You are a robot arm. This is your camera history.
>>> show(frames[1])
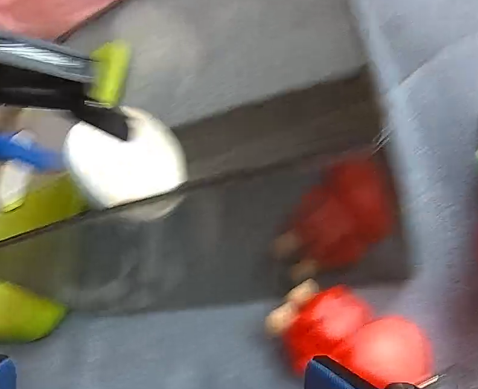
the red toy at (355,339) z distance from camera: 21.5 cm.
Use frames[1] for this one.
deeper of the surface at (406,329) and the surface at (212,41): The surface at (212,41).
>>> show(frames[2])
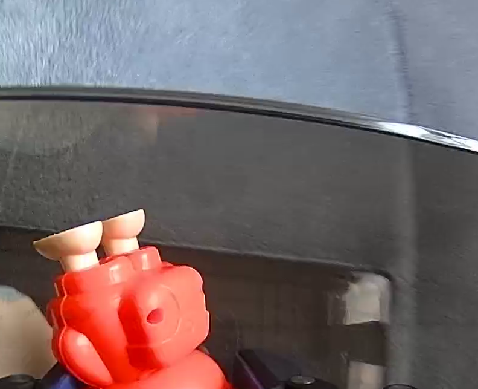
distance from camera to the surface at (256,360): 11.4 cm.
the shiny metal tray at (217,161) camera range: 24.1 cm.
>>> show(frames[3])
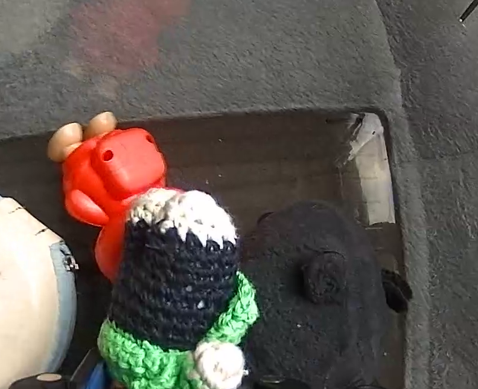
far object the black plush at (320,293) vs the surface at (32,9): The surface at (32,9).
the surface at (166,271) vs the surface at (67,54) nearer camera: The surface at (166,271).
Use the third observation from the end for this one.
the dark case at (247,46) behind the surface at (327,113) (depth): 9.0 cm.
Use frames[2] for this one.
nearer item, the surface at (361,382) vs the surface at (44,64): The surface at (361,382).
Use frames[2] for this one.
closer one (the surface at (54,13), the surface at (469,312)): The surface at (469,312).
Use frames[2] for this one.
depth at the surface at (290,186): 23.9 cm.
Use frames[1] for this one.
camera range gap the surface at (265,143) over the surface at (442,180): 9.6 cm.
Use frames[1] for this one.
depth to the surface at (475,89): 28.4 cm.
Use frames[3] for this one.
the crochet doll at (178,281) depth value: 10.5 cm.
